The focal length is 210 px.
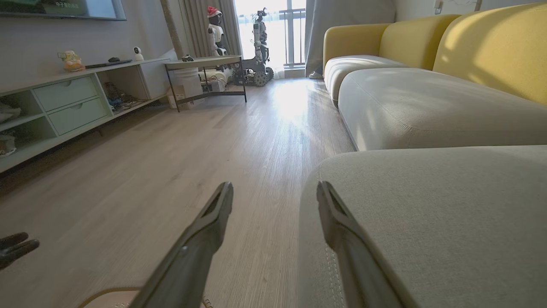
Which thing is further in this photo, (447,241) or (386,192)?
(386,192)

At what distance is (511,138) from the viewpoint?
0.515m

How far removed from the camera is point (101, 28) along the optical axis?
186.4 centimetres

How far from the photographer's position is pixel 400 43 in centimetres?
181.0

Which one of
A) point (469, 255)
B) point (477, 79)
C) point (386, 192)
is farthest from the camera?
point (477, 79)

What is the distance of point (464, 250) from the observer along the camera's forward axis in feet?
0.715

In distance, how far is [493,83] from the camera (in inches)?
34.96

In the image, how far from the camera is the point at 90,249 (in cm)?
70.8

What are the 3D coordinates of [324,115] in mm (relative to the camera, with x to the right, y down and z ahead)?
(414, -304, 1706)

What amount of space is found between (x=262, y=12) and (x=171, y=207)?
9.814 ft

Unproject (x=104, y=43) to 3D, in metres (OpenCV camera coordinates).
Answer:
(-1.536, -1.002, 1.885)

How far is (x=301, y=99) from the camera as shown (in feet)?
7.164

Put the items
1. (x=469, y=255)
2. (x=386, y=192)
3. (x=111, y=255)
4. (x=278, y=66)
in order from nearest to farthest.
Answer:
(x=469, y=255)
(x=386, y=192)
(x=111, y=255)
(x=278, y=66)

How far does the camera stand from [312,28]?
118.21 inches

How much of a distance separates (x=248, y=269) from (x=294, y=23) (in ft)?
12.047

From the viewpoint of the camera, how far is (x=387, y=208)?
289 millimetres

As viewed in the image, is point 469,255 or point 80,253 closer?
point 469,255

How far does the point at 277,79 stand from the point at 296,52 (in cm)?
58.4

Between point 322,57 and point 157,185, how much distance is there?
2.846 m

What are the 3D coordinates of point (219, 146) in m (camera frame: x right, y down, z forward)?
(-0.344, -0.045, 1.364)

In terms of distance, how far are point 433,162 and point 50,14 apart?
2337mm

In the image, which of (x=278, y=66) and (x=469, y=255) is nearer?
(x=469, y=255)

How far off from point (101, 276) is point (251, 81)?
2.989 metres
